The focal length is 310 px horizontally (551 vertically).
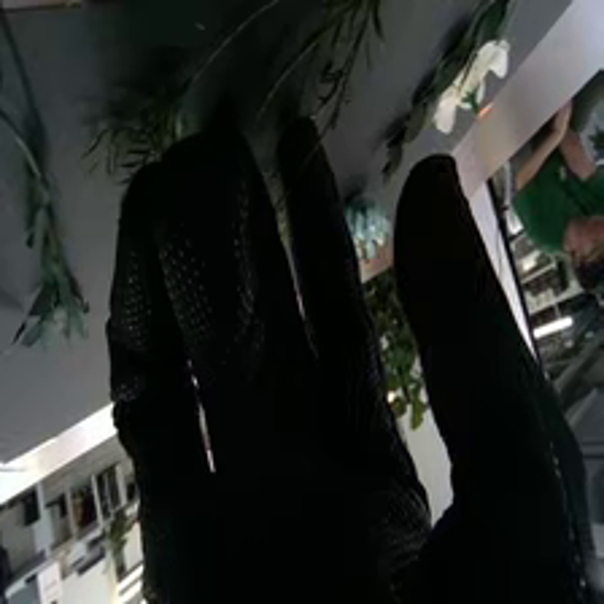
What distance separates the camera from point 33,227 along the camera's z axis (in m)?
0.11

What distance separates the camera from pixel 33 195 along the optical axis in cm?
10.2

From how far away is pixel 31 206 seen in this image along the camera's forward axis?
0.346 ft

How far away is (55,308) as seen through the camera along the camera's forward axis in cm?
14.3

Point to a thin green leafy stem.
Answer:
(138, 133)
